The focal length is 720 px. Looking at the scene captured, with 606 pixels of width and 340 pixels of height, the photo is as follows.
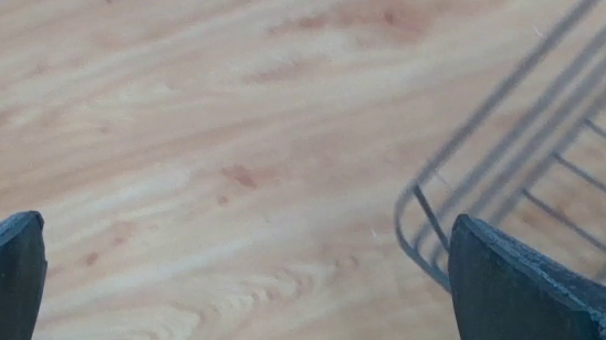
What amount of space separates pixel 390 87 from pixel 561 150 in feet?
0.381

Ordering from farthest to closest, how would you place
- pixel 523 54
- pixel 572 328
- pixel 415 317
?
pixel 523 54 → pixel 415 317 → pixel 572 328

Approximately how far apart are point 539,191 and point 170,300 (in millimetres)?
238

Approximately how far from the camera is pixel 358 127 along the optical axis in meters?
0.487

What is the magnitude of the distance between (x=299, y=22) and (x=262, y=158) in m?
0.114

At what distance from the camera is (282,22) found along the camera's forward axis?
536 millimetres

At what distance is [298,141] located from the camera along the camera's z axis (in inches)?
19.28

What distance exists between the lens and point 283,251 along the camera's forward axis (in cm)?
45.7

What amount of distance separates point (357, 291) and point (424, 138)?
0.365 ft

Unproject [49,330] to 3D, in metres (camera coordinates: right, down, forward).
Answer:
(-0.165, 0.104, 0.458)

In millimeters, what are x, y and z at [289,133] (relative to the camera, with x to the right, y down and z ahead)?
(-11, -26, 494)

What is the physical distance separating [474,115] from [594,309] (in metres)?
0.390

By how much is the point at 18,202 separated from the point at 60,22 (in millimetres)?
160

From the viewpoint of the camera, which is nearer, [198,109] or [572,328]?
[572,328]

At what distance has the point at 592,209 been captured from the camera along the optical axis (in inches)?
17.29

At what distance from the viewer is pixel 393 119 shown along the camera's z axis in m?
0.486

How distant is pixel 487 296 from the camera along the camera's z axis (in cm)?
12.9

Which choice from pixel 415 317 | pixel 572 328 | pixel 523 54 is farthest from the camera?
pixel 523 54

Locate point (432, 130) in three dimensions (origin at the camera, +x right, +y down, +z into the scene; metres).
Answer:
(0.084, -0.026, 0.478)

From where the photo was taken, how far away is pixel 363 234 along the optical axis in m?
0.454

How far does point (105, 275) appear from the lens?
0.468 meters

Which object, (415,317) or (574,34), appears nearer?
(415,317)

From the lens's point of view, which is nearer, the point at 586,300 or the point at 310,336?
the point at 586,300
